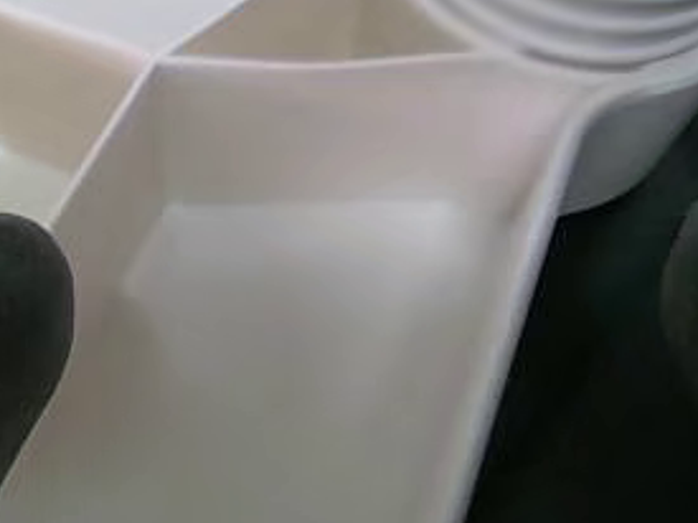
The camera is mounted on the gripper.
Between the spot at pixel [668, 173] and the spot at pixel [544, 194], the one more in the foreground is the spot at pixel [544, 194].
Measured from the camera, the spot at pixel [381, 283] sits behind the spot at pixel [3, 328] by 57 millimetres.
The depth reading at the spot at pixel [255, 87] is 137 millimetres.
